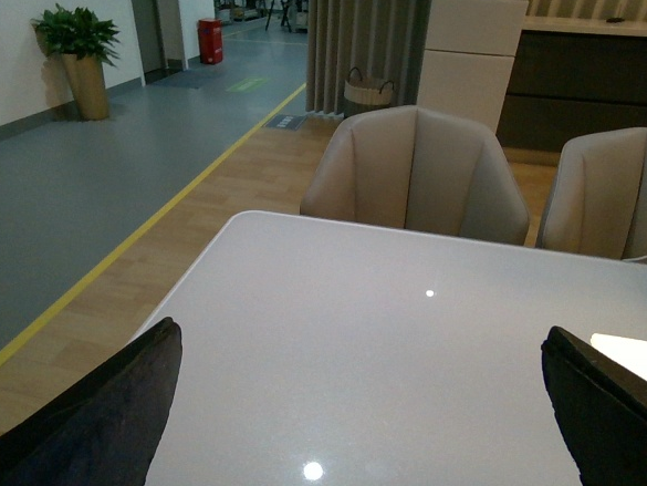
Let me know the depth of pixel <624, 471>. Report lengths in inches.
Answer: roughly 2.9 inches
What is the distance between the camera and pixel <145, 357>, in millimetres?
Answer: roughly 83 millimetres
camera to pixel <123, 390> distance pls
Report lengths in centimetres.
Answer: roughly 7.5 centimetres
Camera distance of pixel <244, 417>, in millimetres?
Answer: roughly 472 millimetres
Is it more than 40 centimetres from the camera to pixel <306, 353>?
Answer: yes
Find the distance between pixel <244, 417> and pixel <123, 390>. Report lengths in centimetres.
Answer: roughly 43.1 centimetres
